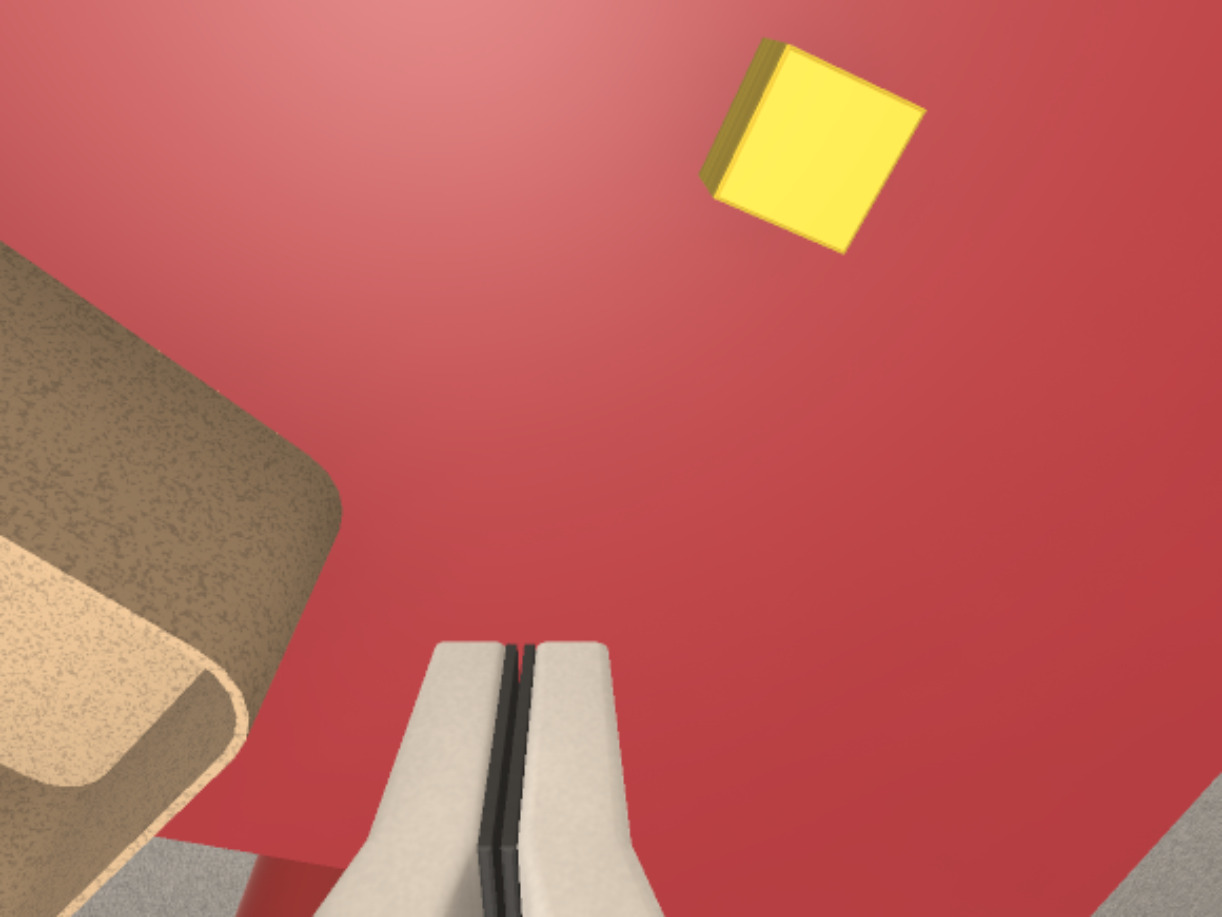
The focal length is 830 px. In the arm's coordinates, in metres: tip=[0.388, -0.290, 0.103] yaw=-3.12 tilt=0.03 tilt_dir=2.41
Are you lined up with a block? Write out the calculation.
Block: pixel (807, 144)
Spot straight below the gripper: (545, 424)
Error right in the image: about 0.045 m
Error up in the image: about 0.062 m
Image right, in the arm's axes = (cos(yaw), sin(yaw)) = (cos(-3.12), sin(-3.12)) = (-1.000, -0.022)
Image up, in the arm's axes = (-sin(yaw), cos(yaw)) = (0.022, -1.000)
Move = error right * image right + error up * image up = 0.045 * (-1.000, -0.022) + 0.062 * (0.022, -1.000) = (-0.044, -0.063) m
New position = tip + move = (0.388, -0.290) + (-0.044, -0.063) = (0.344, -0.353) m
Length of the move = sqrt((-0.044)^2 + (-0.063)^2) = 0.077 m
Lined up (within 0.02 m)? 0.077 >= 0.02, so no
